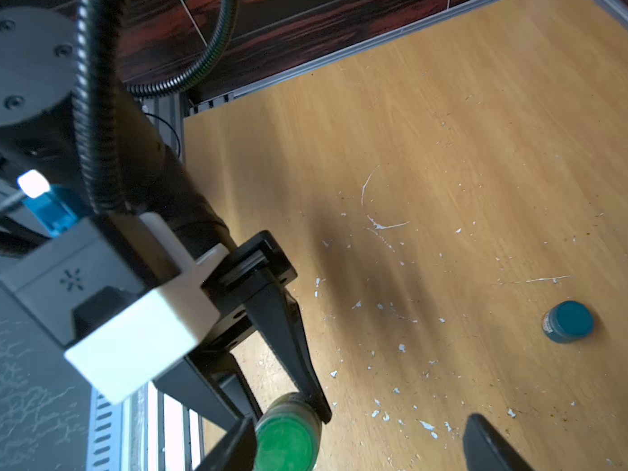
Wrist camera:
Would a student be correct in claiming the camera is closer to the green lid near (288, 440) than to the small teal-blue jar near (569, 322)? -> yes
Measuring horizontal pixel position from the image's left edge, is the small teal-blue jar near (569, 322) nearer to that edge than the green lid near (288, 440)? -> no
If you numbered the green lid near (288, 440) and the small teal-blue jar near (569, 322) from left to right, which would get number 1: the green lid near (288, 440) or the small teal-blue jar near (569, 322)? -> the green lid
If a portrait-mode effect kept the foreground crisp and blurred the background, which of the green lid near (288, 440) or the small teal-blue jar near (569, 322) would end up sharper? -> the green lid
